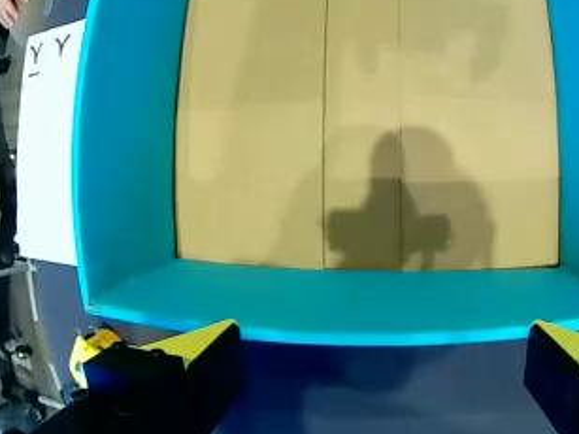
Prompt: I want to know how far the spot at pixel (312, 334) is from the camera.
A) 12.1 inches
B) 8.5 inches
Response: B) 8.5 inches

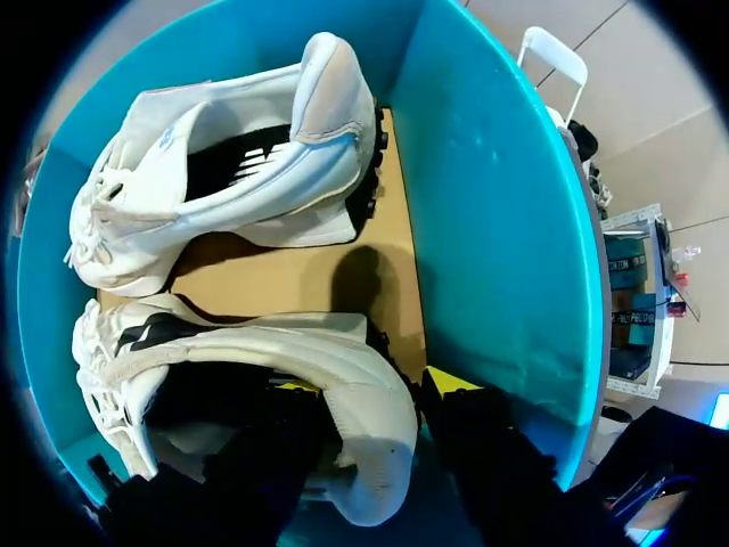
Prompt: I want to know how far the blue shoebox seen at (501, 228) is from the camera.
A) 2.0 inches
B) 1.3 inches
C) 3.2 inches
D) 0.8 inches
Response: C) 3.2 inches

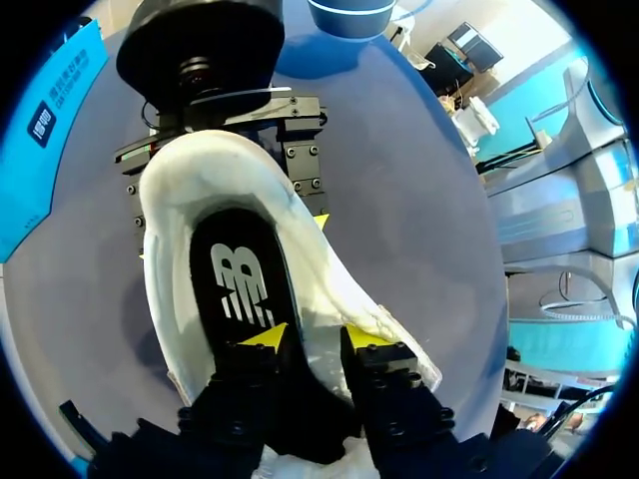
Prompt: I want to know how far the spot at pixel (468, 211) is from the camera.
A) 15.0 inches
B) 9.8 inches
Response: B) 9.8 inches

